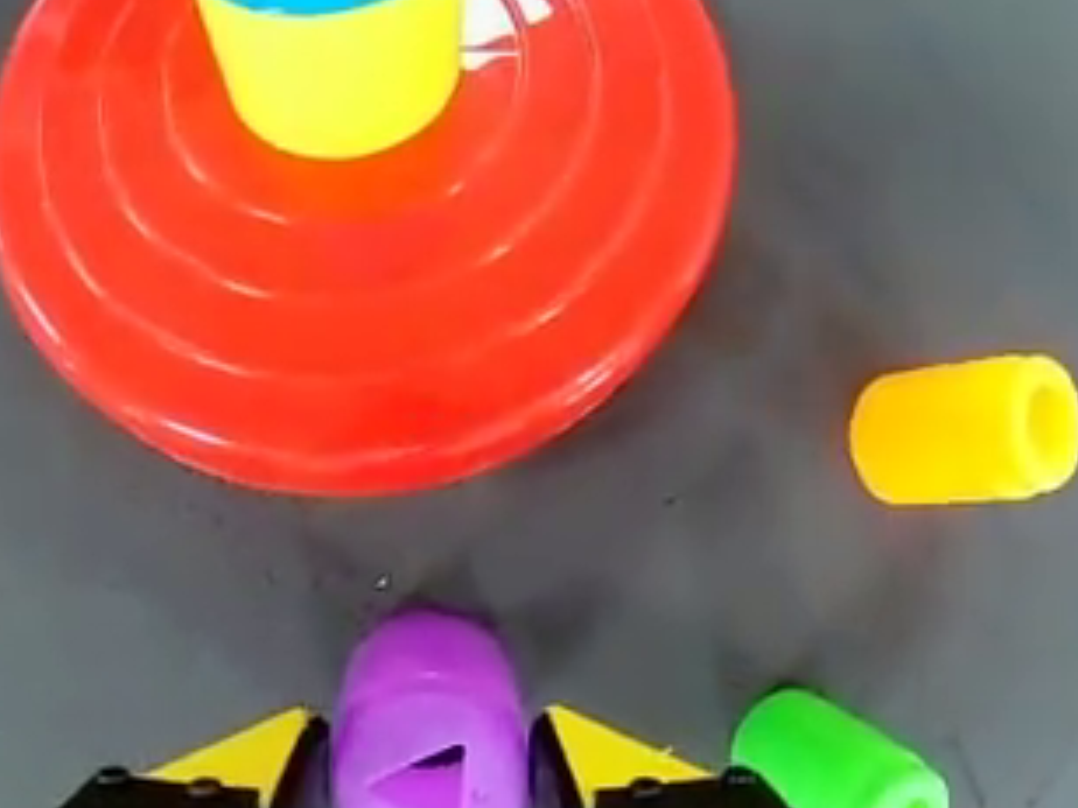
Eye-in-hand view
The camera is 16 centimetres above the table.
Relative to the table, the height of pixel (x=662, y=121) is 2 centimetres.
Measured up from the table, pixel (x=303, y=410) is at 2 centimetres.
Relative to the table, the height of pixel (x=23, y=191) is 2 centimetres.
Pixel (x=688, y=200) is 2 centimetres above the table.
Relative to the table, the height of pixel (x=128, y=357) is 2 centimetres.
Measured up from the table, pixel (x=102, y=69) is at 2 centimetres.
